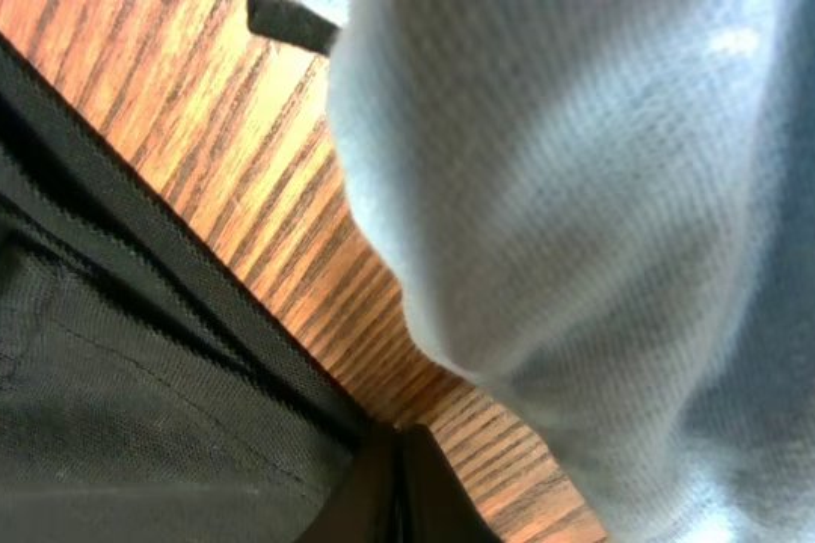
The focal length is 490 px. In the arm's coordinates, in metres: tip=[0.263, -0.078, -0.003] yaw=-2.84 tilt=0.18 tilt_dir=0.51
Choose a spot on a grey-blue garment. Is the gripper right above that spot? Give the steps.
Grey-blue garment: pixel (612, 153)
Going straight down, the gripper lands at: (403, 426)
Error right in the image ≈ 0.028 m
Error up in the image ≈ 0.058 m
Image right, in the arm's axes = (cos(yaw), sin(yaw)) = (cos(-2.84), sin(-2.84)) = (-0.955, -0.297)
Image up, in the arm's axes = (-sin(yaw), cos(yaw)) = (0.297, -0.955)
Move = error right * image right + error up * image up = 0.028 * (-0.955, -0.297) + 0.058 * (0.297, -0.955) = (-0.010, -0.064) m
Target = tip + move = (0.263, -0.078) + (-0.010, -0.064) = (0.253, -0.142) m
Distance to move = sqrt((-0.010)^2 + (-0.064)^2) = 0.065 m
Lined up (within 0.02 m)? 0.065 >= 0.02, so no
